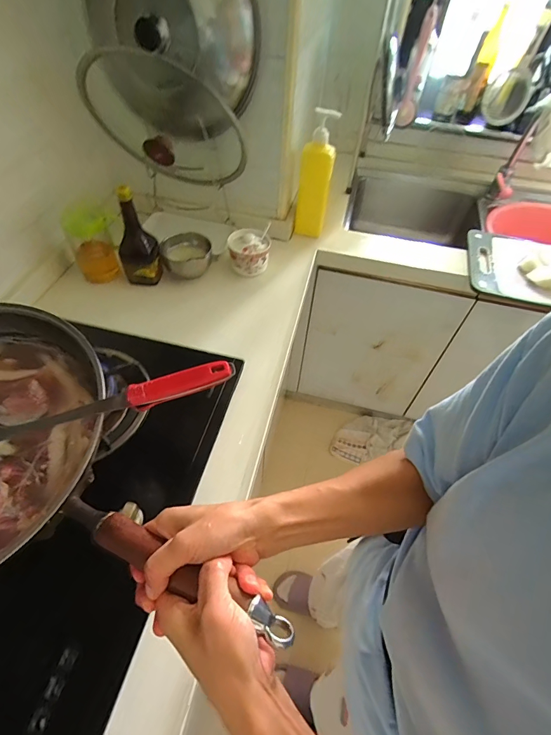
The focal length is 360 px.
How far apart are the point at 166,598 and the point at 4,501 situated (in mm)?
213

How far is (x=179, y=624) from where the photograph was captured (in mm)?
267

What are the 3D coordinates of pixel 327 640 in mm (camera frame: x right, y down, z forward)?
(165, 863, 1148)

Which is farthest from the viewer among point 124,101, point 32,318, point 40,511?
point 124,101

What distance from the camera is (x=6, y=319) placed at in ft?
1.53

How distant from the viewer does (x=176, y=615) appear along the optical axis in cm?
27.2

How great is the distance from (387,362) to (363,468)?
3.030ft

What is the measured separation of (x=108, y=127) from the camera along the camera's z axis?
2.531 feet

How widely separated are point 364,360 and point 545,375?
1059mm

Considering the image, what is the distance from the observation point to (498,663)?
20.0 cm

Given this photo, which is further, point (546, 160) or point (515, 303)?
point (546, 160)

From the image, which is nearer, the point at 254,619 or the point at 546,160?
the point at 254,619

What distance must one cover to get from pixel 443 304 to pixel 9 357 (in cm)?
98.2

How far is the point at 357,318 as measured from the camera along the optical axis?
1.12 metres

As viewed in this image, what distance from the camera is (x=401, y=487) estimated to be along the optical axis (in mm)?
348

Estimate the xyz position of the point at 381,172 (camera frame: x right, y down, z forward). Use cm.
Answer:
(37.1, -68.3, 127.6)

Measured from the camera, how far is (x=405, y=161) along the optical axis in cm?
125.1

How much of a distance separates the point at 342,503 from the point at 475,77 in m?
1.39

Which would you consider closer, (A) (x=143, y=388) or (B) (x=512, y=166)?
(A) (x=143, y=388)

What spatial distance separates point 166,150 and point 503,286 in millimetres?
806

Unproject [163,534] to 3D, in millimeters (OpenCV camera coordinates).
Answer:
(-97, 144, 314)

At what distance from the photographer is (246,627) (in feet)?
0.84

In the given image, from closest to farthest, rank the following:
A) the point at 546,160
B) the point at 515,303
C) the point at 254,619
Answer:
the point at 254,619 → the point at 515,303 → the point at 546,160
